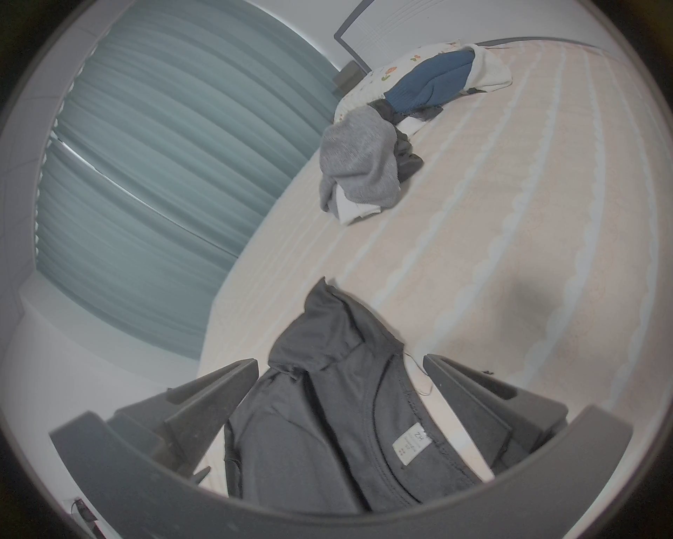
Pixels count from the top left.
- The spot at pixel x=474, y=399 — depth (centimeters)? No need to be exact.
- It's roughly 5 cm from the lens.
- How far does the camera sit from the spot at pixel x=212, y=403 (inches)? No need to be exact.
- Roughly 2 in from the viewpoint.
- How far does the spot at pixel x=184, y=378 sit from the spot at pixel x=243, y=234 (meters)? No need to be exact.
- That's roughly 1.92 m.
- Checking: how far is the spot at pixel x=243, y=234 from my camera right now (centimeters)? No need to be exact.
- It's about 136 cm away.
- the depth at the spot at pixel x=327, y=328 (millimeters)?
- 222 mm from the camera.
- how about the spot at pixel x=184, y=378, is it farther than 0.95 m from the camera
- yes
